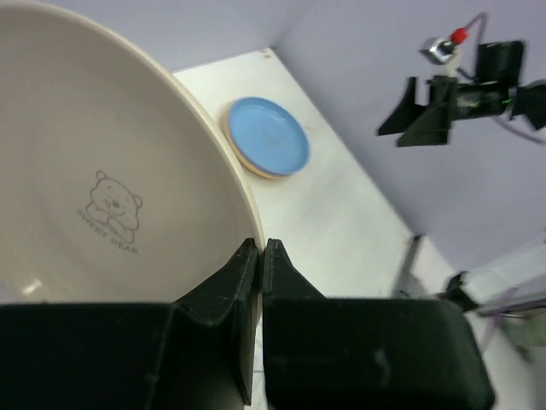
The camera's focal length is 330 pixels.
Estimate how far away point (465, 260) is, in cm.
101.7
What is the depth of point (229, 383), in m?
0.07
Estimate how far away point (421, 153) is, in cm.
93.5
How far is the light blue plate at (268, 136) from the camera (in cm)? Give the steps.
True span ≈ 19.9 cm
Opposite edges: (234, 103), (300, 168)
Span in the image = √((300 − 234)² + (168 − 103)²) = 93 px
Depth = focal length × true span ÷ span in the image = 330 × 19.9 ÷ 93 = 70.6 cm
